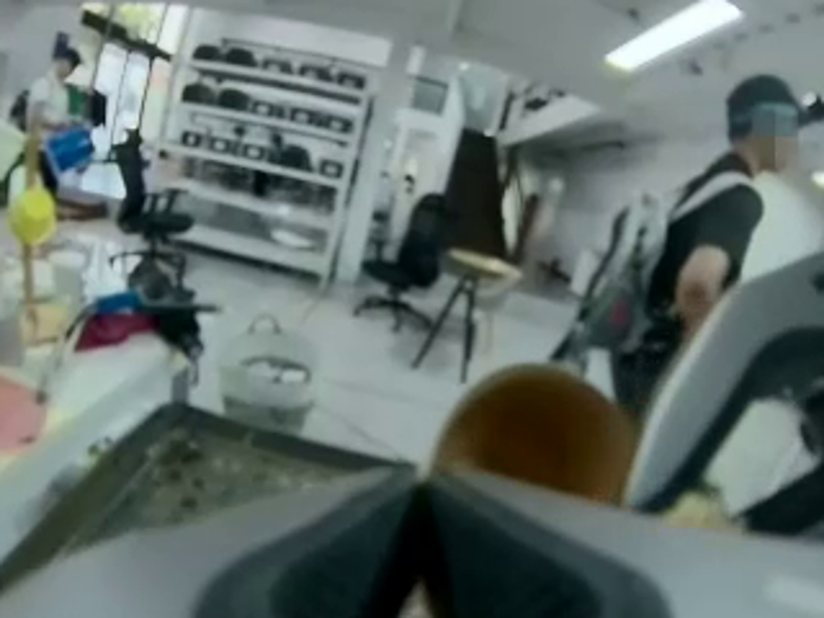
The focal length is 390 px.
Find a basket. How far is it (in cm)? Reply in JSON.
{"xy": [271, 392], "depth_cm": 123.3}
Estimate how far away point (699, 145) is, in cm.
359.8
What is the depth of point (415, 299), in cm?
337.1
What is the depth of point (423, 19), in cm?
340.8
